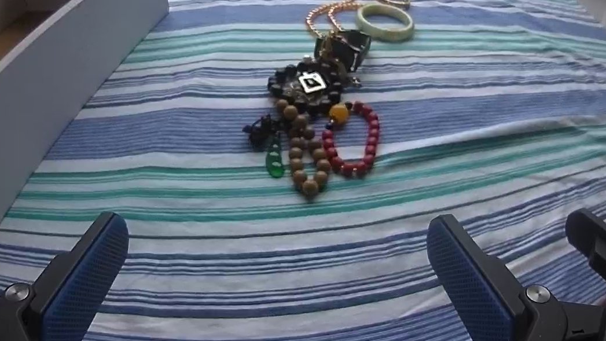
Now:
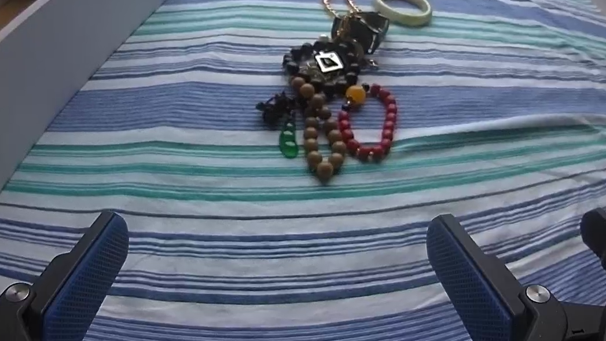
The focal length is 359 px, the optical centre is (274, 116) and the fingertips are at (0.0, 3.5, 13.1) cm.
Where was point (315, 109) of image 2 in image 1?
[299, 129]
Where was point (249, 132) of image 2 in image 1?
[236, 154]
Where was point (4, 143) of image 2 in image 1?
[4, 171]
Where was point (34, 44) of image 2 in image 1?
[28, 76]
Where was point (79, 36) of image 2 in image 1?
[71, 66]
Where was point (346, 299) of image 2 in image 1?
[334, 309]
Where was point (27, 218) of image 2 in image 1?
[29, 243]
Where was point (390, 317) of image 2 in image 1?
[378, 325]
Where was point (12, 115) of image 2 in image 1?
[10, 145]
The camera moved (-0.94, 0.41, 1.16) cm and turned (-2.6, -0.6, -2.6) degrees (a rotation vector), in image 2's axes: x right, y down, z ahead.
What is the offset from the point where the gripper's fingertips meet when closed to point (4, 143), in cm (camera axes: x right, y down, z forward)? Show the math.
Match in image 1: (4, 171)
Lens distortion: too large to triangulate
Depth by eye: about 22.6 cm
Right of the camera: about -21.6 cm
Down from the camera: about 2.2 cm
Offset = (right, down, depth) - fingertips = (-21.6, 2.2, 22.6) - (0.0, 3.5, 13.1) = (-21.6, -1.3, 9.5) cm
Between the fingers? no
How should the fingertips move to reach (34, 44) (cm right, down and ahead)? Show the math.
Match in image 1: (28, 76)
Lens distortion: too large to triangulate
Depth by eye: about 23.8 cm
Right of the camera: about -19.4 cm
Down from the camera: about -5.8 cm
Offset = (right, down, depth) - fingertips = (-19.4, -5.8, 23.8) - (0.0, 3.5, 13.1) = (-19.4, -9.3, 10.7) cm
Between the fingers? no
